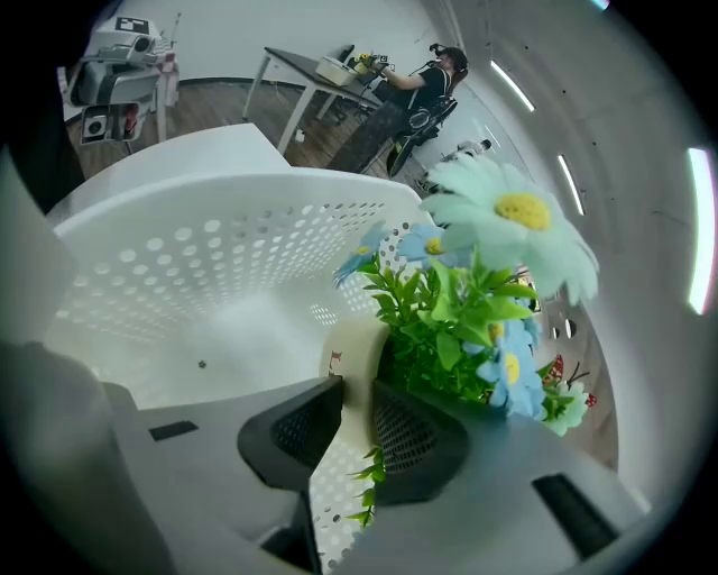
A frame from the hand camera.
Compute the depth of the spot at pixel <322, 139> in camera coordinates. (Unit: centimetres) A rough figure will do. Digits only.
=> 162
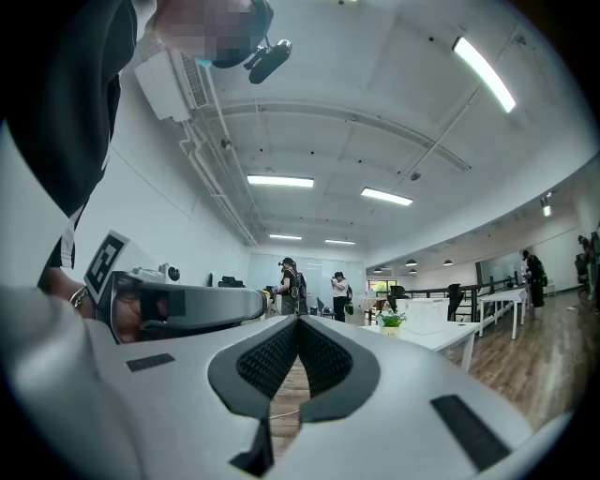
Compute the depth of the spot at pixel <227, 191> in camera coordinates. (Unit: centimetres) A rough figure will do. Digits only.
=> 352
